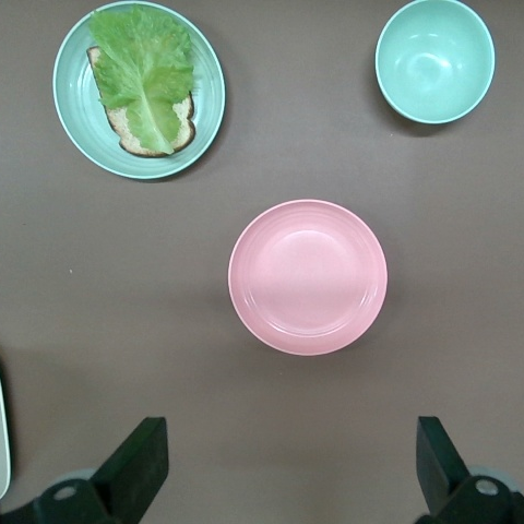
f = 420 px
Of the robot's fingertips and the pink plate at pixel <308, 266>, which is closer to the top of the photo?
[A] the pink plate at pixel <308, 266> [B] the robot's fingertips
[A]
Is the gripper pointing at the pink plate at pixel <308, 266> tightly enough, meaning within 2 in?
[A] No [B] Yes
[B]
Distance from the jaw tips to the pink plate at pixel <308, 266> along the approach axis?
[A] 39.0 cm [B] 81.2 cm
[A]
